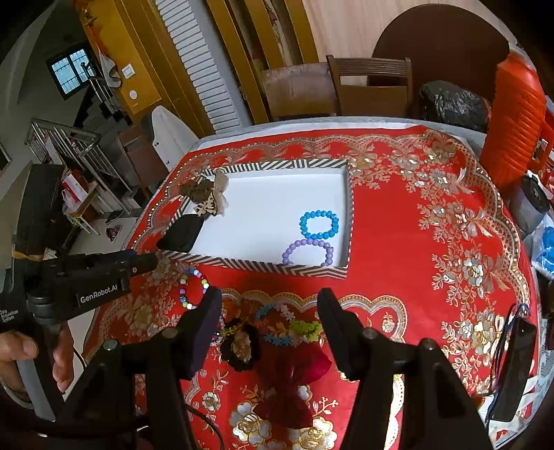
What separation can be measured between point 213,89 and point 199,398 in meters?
1.305

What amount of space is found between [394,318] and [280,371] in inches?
6.20

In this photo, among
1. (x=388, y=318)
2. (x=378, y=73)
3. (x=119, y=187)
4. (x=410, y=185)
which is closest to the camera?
(x=388, y=318)

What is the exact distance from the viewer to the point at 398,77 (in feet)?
1.984

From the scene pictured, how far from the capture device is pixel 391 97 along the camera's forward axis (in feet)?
2.221

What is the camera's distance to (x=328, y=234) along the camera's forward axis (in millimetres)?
316

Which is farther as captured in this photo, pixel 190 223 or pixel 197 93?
pixel 197 93

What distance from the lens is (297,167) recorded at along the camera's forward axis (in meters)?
0.409

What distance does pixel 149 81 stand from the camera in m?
0.829

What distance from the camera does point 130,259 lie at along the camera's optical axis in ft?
0.547

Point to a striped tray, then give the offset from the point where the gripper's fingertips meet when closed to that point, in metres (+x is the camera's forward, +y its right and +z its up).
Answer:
[256, 264], offset (0.164, -0.017, -0.003)

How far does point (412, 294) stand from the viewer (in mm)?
229

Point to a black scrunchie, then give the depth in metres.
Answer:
[240,343], 0.256 metres

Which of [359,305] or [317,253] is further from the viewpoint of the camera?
[317,253]

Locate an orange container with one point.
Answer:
[515, 121]

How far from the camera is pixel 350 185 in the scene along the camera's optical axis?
32.4 centimetres

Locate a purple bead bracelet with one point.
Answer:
(307, 251)

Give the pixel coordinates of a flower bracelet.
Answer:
[287, 322]

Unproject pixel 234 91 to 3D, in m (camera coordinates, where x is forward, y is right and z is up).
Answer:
(1.040, -0.197, 0.863)

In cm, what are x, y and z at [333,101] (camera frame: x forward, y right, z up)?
(83.2, 31.9, 65.1)

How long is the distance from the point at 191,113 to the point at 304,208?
1.124m

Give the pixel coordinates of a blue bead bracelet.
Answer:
(319,225)

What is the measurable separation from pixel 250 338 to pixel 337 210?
0.795 feet
